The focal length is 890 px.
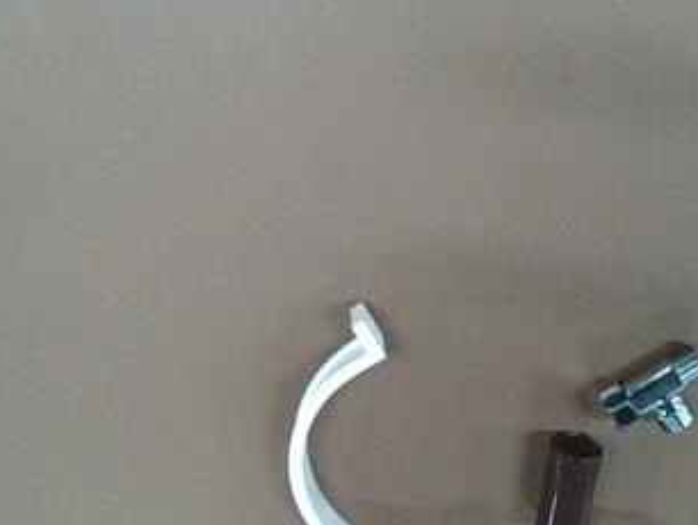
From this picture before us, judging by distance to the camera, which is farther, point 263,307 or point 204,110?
point 263,307

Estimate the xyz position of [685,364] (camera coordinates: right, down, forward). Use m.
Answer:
(0.180, 0.054, 0.465)

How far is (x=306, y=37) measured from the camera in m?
0.441

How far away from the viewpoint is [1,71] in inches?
17.99

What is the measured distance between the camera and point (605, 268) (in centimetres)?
46.8

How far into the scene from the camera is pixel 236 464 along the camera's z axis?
0.520 meters

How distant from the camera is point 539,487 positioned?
1.679ft

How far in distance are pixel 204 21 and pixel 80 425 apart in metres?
0.243

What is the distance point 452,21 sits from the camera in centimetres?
43.4

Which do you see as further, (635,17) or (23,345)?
(23,345)

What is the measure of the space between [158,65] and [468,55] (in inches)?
6.13

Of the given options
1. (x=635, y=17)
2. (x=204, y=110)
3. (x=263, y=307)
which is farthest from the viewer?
(x=263, y=307)

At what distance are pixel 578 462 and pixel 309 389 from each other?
0.154 metres

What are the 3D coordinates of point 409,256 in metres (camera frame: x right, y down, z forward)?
(0.033, -0.003, 0.473)

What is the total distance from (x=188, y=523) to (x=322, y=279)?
0.587 ft

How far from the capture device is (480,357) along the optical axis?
19.24 inches

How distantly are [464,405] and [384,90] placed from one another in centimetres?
18.1

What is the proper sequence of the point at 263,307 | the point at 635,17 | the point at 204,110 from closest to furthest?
the point at 635,17 → the point at 204,110 → the point at 263,307

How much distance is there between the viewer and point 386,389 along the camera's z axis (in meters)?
0.499

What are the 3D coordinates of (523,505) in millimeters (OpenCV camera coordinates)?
(104, 144, 516)

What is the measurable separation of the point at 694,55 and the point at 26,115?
1.113ft

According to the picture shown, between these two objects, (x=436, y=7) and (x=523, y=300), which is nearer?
(x=436, y=7)

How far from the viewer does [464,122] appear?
449mm
